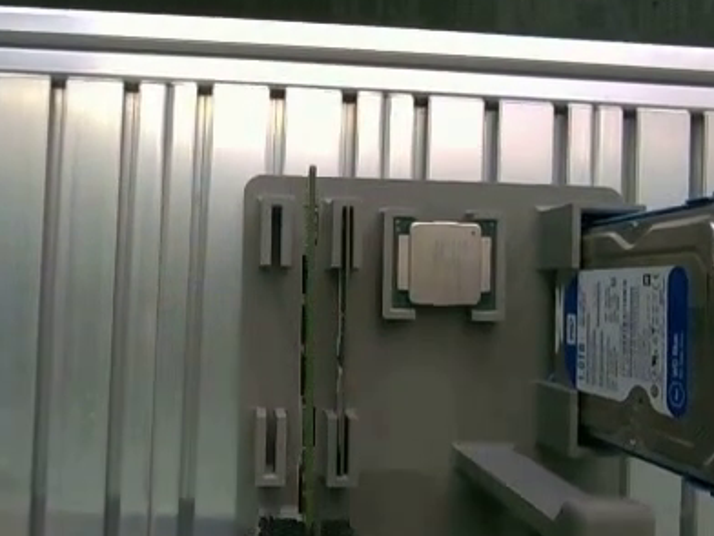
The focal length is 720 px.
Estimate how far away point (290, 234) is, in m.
0.37
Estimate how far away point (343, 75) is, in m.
0.40
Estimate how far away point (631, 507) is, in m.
0.25
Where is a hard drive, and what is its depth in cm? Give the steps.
Position in the image: (683, 341)
Opposite edges: (677, 473), (691, 207)
Apparent size = sqrt((691 - 677)**2 + (473 - 207)**2) = 266 px
True size ~ 10.4 cm
Distance from the camera = focal length * true size / apparent size = 720 * 10.4 / 266 = 28.2 cm
